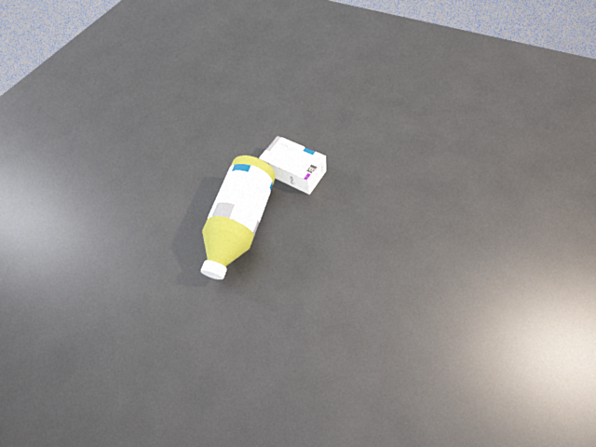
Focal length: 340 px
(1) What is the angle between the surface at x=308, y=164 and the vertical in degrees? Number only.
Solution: 90
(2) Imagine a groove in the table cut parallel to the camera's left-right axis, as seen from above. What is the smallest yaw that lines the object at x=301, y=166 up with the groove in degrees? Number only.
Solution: 32
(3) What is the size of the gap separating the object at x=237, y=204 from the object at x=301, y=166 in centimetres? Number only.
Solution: 1.1
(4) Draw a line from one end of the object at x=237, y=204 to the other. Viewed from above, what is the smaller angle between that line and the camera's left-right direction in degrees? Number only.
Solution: 75
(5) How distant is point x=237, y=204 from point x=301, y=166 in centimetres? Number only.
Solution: 11.9
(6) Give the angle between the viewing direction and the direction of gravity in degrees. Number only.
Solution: 29
